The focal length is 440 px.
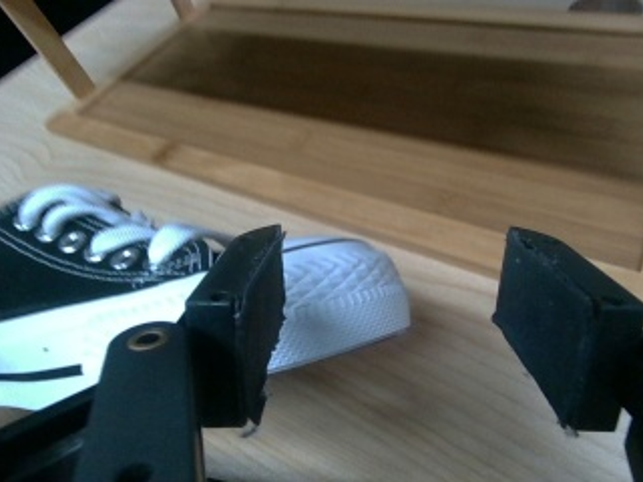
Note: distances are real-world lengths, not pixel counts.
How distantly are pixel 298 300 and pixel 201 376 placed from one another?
5.2 centimetres

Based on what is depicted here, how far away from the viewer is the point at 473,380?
0.578 ft

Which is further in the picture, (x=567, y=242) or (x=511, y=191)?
(x=511, y=191)

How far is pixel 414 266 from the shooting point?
0.217 m

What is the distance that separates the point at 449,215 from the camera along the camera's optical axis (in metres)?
0.225

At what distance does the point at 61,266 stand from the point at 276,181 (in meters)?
0.135

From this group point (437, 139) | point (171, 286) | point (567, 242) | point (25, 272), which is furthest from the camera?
point (437, 139)

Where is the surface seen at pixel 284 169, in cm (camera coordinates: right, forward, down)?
(-2.3, 28.1, -4.6)

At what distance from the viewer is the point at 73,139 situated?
1.239 feet

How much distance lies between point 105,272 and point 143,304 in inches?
1.18

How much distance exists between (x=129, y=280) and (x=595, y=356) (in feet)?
0.398

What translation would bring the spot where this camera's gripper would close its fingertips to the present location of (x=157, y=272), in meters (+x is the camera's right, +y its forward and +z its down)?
(-0.065, 0.022, 0.003)

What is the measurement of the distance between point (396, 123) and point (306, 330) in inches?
7.68

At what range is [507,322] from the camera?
0.090m

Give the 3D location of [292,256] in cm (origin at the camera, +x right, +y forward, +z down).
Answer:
(-0.9, 13.3, 0.5)

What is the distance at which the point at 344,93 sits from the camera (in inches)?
12.41

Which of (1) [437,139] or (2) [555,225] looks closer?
(2) [555,225]

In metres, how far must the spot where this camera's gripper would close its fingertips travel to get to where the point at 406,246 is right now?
0.112

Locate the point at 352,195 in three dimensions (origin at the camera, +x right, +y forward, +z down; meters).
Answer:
(0.018, 0.243, -0.025)

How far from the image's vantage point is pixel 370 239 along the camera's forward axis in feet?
0.769

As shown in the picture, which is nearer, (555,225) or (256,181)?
(555,225)

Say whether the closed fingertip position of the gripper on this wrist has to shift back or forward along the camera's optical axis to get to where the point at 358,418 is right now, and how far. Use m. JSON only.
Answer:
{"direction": "forward", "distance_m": 0.068}

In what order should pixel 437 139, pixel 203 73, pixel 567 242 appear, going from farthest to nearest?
1. pixel 203 73
2. pixel 437 139
3. pixel 567 242

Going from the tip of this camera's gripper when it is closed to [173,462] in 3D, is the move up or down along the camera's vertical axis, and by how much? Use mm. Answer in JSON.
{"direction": "down", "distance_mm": 17}

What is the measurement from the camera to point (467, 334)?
0.618ft

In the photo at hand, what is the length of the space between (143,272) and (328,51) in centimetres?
28.2

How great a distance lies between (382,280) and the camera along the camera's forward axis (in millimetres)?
137
